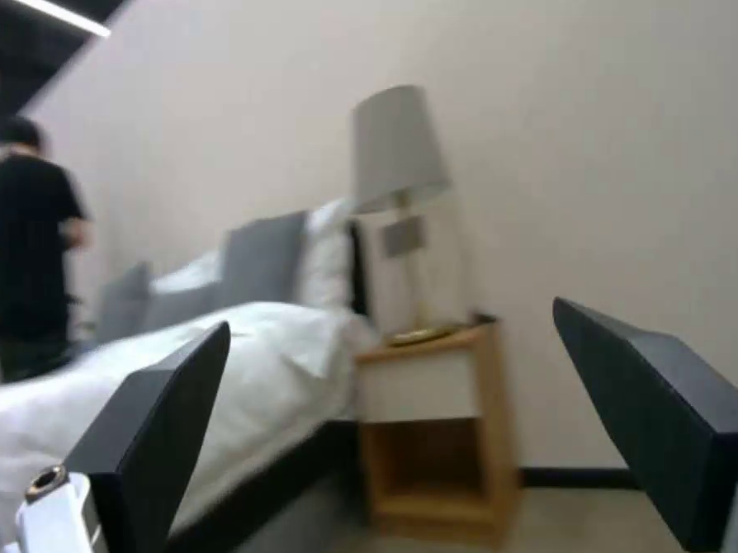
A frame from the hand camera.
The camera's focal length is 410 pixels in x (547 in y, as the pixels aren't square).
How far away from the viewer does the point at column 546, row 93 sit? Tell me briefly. About 1.29 m.
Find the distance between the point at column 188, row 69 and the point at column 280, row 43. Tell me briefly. Around 0.61 m.
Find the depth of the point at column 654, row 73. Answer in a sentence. Its depth is about 1.15 m.
